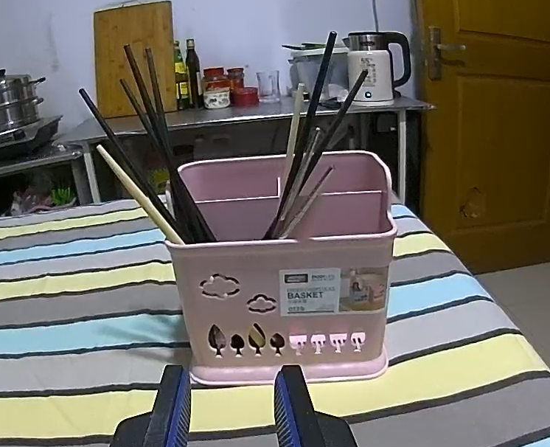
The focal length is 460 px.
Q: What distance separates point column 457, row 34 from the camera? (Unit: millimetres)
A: Point column 457, row 34 sits about 1427 millimetres away.
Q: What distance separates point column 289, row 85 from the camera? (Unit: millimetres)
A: Point column 289, row 85 sits about 1758 millimetres away.
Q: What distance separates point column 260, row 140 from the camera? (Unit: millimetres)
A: Point column 260, row 140 sits about 1764 millimetres away.
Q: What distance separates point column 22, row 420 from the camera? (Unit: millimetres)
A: Point column 22, row 420 sits about 272 millimetres away.
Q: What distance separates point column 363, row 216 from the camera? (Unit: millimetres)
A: Point column 363, row 216 sits about 316 millimetres away.
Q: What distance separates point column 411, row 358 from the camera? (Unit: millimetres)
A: Point column 411, row 358 sits about 322 millimetres away.
